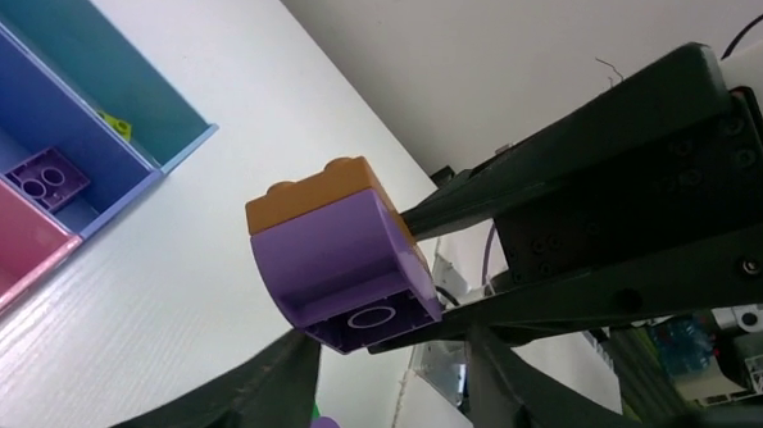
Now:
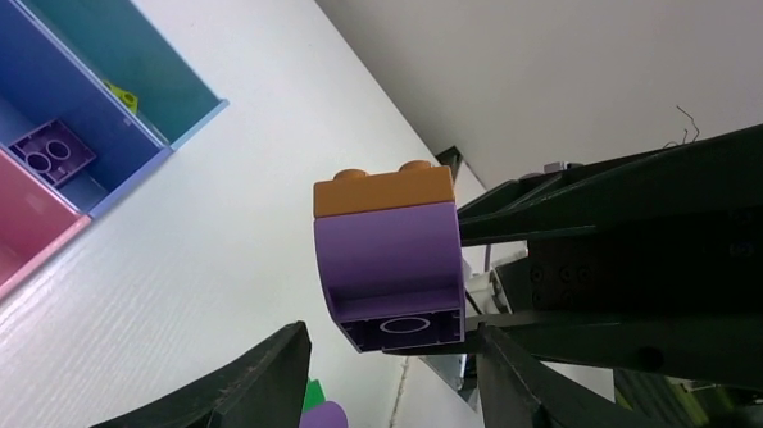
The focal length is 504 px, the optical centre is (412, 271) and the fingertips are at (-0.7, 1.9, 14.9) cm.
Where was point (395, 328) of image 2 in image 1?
[364, 322]
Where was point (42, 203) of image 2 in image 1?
[36, 226]
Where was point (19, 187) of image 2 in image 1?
[15, 212]
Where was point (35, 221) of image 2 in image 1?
[28, 243]
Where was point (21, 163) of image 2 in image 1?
[16, 189]
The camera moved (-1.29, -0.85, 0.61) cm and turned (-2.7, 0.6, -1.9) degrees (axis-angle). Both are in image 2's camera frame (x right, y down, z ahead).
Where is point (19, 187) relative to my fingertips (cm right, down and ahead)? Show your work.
Same point in image 1: (15, 212)
Lens distortion: small, but there's too little parallax to triangulate reliably
Depth by eye ≈ 25.6 cm
Right of the camera ≈ -20.2 cm
Down from the camera ≈ -4.3 cm
From the fingertips = (right, down, depth) - fingertips = (-20.2, -4.3, 25.6) - (-0.7, 1.9, 14.9) = (-19.5, -6.2, 10.7) cm
Between the fingers? no
